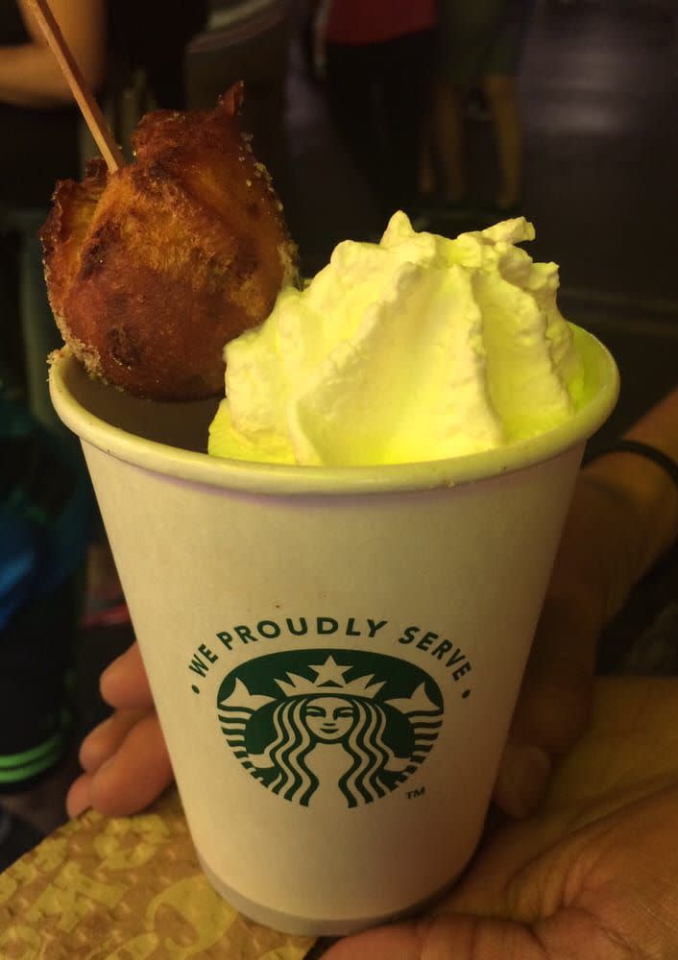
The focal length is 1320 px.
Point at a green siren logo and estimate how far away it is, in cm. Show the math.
Location: (330, 724)
Opposite edges: (219, 718), (438, 726)
Span in the image = √((438 - 219)² + (726 - 718)²) = 219 px
Actual span ≈ 3.9 cm
Distance from the camera = focal length · actual span / span in the image = 1320 · 3.9 / 219 = 23.5 cm
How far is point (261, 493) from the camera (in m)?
0.206
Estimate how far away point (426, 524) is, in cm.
21.3
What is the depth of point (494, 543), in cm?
22.2
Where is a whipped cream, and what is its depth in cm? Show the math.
Location: (404, 356)
Opposite edges: (220, 405), (560, 313)
Span in the image = √((560 - 220)² + (405 - 313)²) = 352 px
Actual span ≈ 6.0 cm
Distance from the camera = focal length · actual span / span in the image = 1320 · 6.0 / 352 = 22.5 cm
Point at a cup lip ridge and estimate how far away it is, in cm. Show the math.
Location: (333, 477)
Opposite edges: (87, 443), (594, 431)
Span in the image = √((594 - 87)² + (443 - 431)²) = 507 px
Actual span ≈ 8.0 cm
Distance from the camera = focal length · actual span / span in the image = 1320 · 8.0 / 507 = 20.8 cm
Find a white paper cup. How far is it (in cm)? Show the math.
Location: (328, 642)
Opposite edges: (213, 407), (391, 916)
Span in the image = √((391 - 213)² + (916 - 407)²) = 539 px
Actual span ≈ 9.4 cm
Distance from the camera = focal length · actual span / span in the image = 1320 · 9.4 / 539 = 23.0 cm
